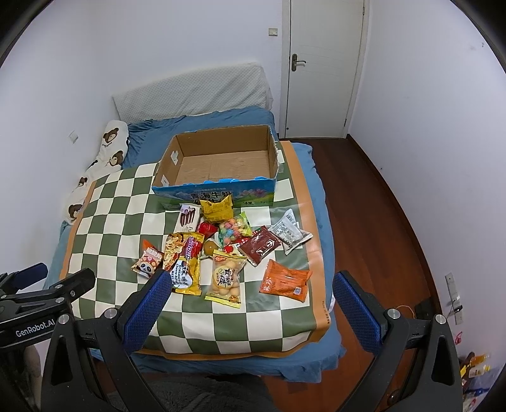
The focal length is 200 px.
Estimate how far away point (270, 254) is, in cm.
46.1
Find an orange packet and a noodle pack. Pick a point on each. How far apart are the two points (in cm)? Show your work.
Orange packet: at (284, 280), depth: about 41.7 cm
Noodle pack: at (185, 262), depth: about 44.5 cm
Gap in the image plane: about 23.6 cm
Depth gap = 44.5 - 41.7 = 2.8 cm
Distance = sqrt(gap in the image plane^2 + depth gap^2) = sqrt(23.6^2 + 2.8^2) = 23.8 cm
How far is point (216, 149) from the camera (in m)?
0.645
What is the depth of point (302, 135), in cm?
207.7
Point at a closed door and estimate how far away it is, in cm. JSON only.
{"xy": [326, 70], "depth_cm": 140.6}
